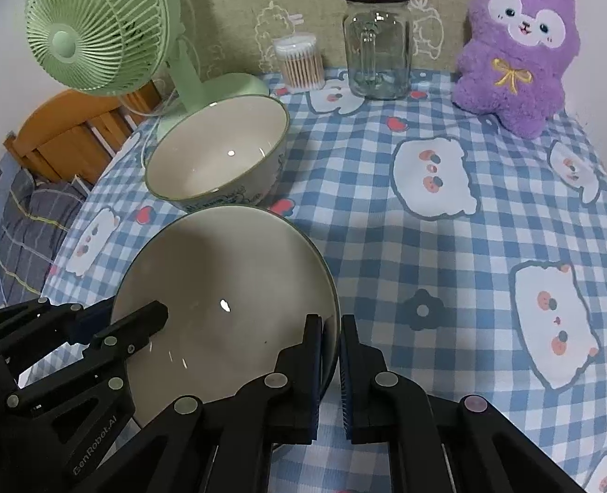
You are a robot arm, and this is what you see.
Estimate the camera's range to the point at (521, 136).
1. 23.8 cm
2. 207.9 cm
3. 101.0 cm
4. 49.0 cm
1

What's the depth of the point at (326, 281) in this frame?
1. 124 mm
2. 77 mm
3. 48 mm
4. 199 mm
1

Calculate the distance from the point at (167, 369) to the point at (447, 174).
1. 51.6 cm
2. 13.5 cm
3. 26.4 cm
3

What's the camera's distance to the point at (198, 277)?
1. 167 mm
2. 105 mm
1

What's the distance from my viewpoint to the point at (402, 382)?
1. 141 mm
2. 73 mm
2

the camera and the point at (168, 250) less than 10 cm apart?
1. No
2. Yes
1

